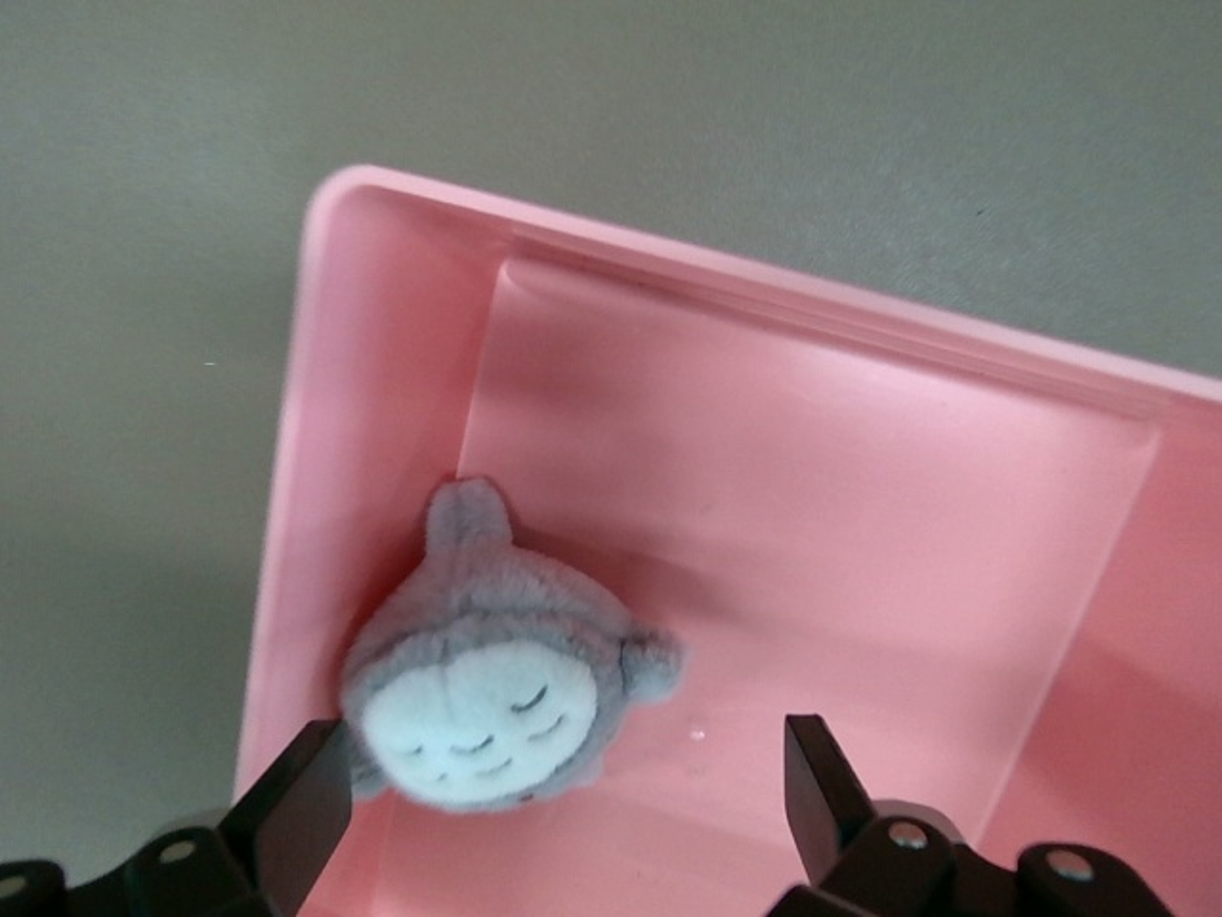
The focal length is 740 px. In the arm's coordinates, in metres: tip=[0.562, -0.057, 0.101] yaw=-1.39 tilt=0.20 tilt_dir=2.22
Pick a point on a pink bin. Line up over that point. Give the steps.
Pink bin: at (860, 499)
Going straight down, the gripper lands at: (620, 605)
Gap right in the picture ≈ 0.075 m
Gap up in the picture ≈ 0.029 m
Picture right, in the arm's axes = (cos(yaw), sin(yaw)) = (cos(-1.39), sin(-1.39)) = (0.180, -0.984)
Picture up, in the arm's axes = (-sin(yaw), cos(yaw)) = (0.984, 0.180)
Move = gap right × picture right + gap up × picture up = 0.075 × (0.180, -0.984) + 0.029 × (0.984, 0.180) = (0.042, -0.069) m
Target = tip + move = (0.562, -0.057) + (0.042, -0.069) = (0.604, -0.126) m
Length of the move = √(0.042² + (-0.069)²) = 0.081 m
Lined up to begin with (within 0.02 m)? 0.081 ≥ 0.02, so no
